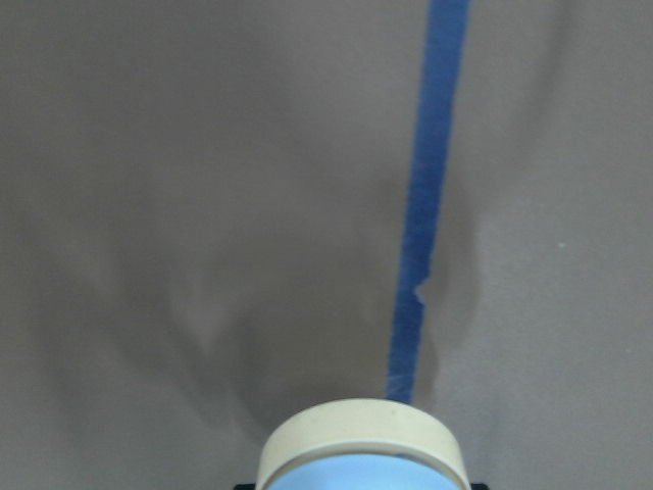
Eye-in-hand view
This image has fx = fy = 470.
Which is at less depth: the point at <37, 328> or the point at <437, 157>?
Going with the point at <437, 157>.

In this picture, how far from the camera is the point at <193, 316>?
Depth: 154 millimetres.

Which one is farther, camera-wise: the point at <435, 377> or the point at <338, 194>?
That would be the point at <435, 377>.

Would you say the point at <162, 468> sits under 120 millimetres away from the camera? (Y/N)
N.

